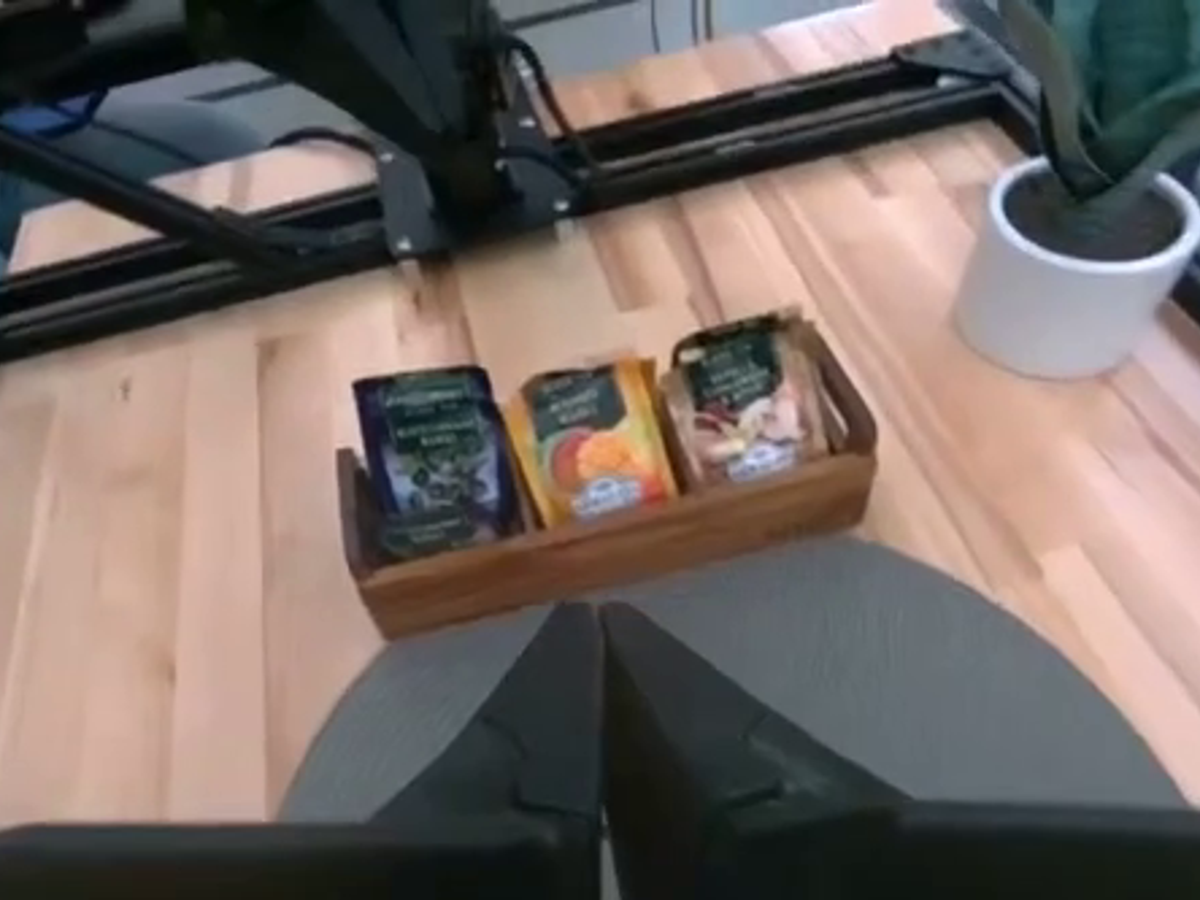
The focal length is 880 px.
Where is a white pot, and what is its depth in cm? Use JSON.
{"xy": [1052, 312], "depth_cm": 43.6}
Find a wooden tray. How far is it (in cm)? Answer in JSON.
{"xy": [722, 522], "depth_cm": 41.4}
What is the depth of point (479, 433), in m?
0.41
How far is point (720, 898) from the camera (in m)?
0.06
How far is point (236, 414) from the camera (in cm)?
54.2
